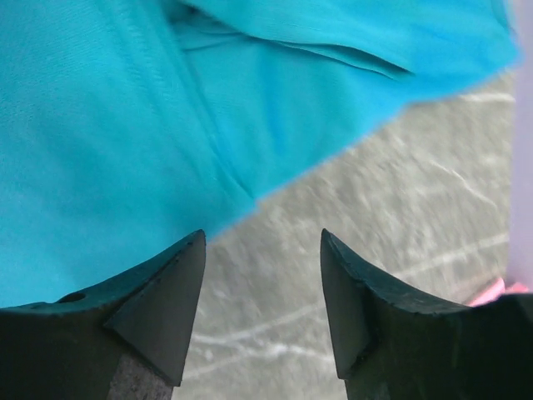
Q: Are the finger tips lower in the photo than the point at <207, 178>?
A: yes
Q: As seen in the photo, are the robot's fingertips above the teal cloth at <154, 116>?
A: no
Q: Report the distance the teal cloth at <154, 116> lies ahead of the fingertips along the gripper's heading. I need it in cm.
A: 4.9 centimeters
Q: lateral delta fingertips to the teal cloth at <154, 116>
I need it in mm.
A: left by 52 millimeters
